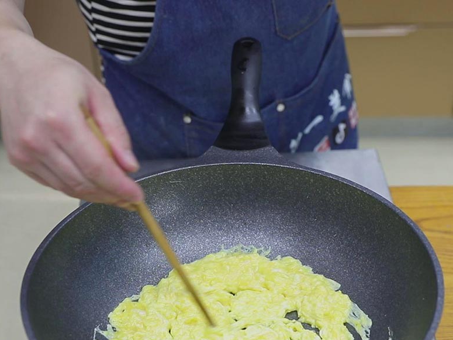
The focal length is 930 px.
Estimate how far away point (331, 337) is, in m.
0.801
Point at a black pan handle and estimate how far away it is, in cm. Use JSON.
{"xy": [244, 100], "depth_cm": 87.9}
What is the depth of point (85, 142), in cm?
62.9
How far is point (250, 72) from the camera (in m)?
0.881
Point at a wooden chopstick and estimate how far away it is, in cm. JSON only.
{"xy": [151, 223], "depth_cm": 70.1}
